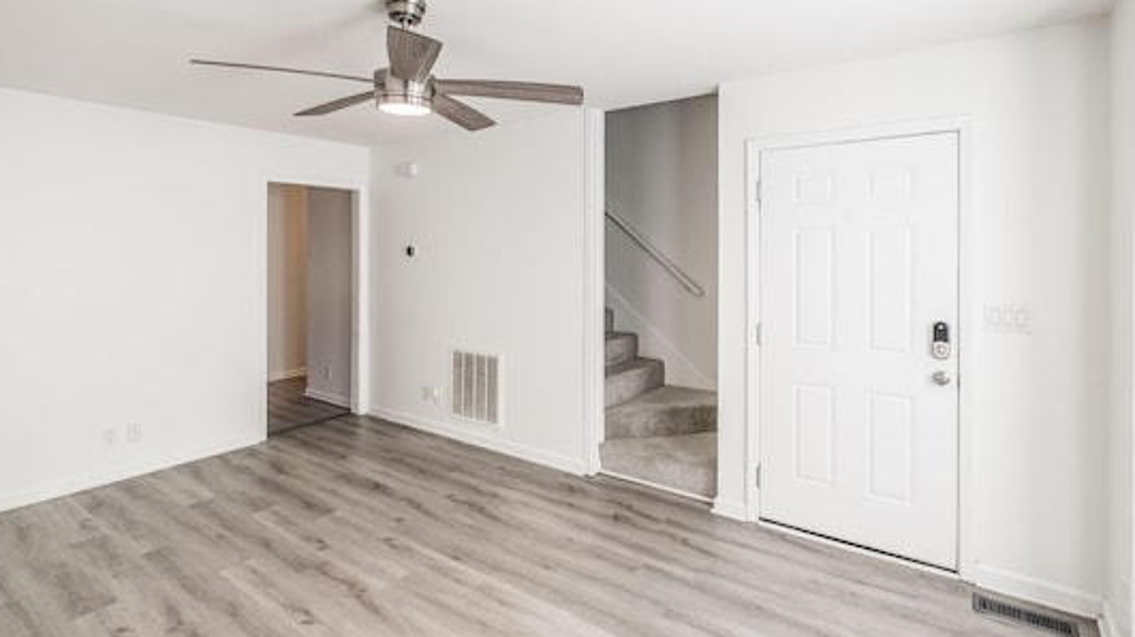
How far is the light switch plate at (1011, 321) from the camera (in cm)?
254.1
